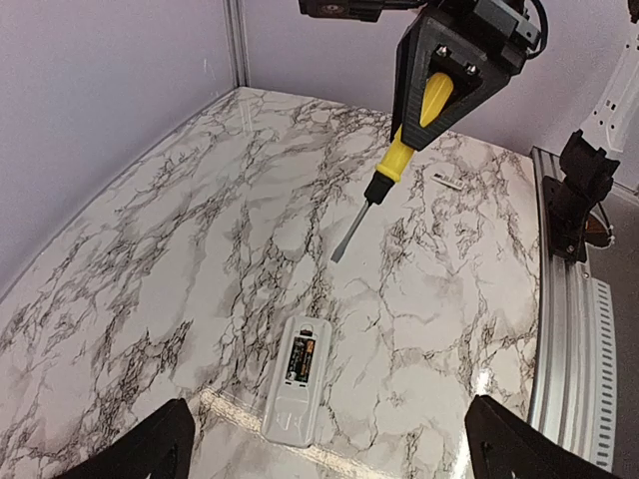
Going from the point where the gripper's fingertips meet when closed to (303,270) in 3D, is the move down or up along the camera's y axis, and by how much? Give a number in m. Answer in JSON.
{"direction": "up", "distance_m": 0.024}

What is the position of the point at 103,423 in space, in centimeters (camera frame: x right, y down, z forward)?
(-23.5, 18.7, 26.9)

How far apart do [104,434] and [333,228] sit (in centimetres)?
37.8

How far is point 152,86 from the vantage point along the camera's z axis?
56.3cm

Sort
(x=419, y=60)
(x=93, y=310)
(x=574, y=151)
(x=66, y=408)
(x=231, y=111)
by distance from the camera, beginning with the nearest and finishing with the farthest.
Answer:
(x=419, y=60), (x=66, y=408), (x=93, y=310), (x=574, y=151), (x=231, y=111)

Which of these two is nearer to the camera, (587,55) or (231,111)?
(587,55)

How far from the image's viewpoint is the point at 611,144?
321 mm

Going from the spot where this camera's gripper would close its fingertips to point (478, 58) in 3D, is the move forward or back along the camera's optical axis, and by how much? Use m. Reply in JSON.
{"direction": "forward", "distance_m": 0.074}

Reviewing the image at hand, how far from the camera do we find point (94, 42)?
15.81 inches

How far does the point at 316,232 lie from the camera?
1.465 feet

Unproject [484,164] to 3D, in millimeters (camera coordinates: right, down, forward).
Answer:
(293, -152, 562)

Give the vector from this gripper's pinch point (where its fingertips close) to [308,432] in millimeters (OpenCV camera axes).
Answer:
(-17, 111, 174)

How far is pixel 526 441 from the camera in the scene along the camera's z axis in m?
0.06

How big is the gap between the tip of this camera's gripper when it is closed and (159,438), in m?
0.05

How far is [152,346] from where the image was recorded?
33.3 centimetres

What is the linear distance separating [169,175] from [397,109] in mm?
453

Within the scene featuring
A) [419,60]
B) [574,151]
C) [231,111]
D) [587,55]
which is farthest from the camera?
[231,111]

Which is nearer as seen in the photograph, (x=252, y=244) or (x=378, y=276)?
(x=378, y=276)

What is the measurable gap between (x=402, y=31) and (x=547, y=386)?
25.43 inches

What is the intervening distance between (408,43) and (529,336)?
0.34m

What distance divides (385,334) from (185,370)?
218 millimetres

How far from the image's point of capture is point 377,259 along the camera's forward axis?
41.6 cm

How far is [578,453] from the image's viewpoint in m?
0.24

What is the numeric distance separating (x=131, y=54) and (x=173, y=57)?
0.357 ft

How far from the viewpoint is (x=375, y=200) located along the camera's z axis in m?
0.21

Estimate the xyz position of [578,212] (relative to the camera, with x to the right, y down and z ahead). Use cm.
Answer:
(39.5, -5.4, 42.3)
